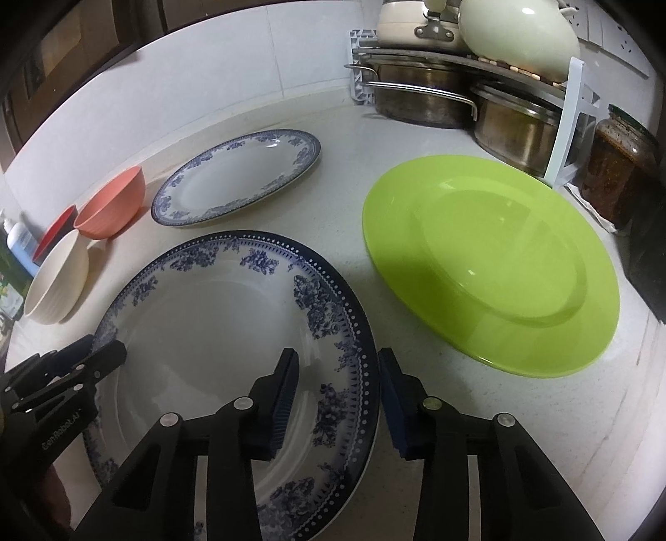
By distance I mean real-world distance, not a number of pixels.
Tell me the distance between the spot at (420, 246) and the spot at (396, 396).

106 millimetres

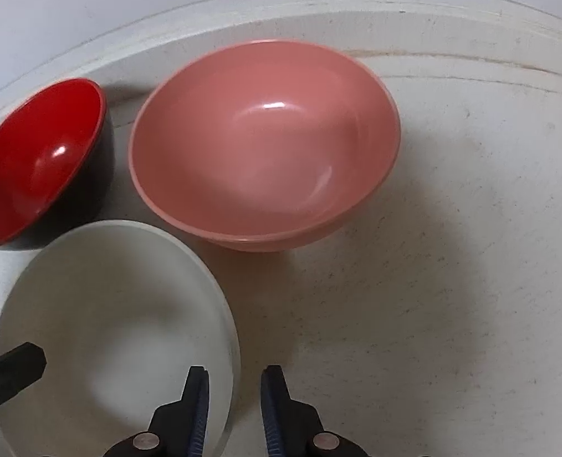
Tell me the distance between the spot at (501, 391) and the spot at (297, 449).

131 millimetres

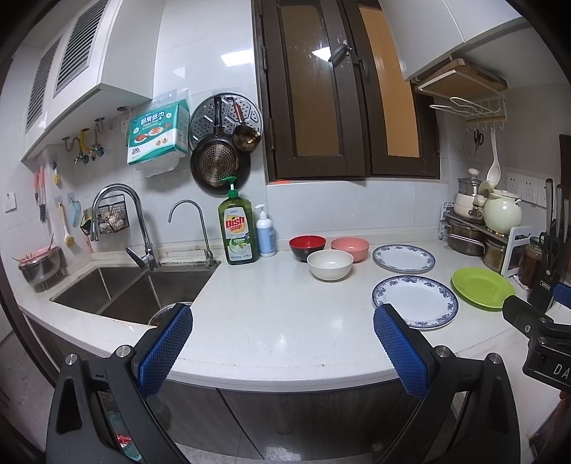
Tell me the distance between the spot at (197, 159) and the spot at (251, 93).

305 millimetres

